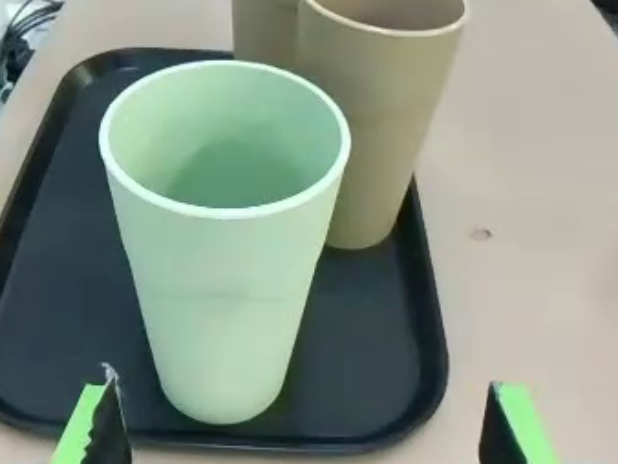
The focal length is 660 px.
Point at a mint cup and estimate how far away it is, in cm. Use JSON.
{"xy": [227, 238], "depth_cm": 20.6}
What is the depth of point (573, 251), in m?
0.426
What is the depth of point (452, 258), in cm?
41.3
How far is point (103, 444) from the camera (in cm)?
12.1
